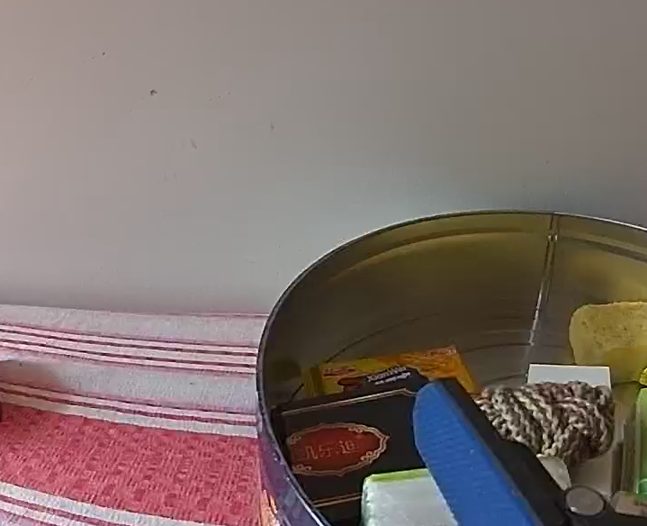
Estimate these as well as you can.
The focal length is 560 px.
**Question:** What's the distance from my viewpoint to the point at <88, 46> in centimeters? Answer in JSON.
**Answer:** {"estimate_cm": 25.8}

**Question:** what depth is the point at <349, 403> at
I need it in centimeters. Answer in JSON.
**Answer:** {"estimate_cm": 17.6}

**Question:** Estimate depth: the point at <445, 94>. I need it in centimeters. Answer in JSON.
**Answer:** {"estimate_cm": 27.1}

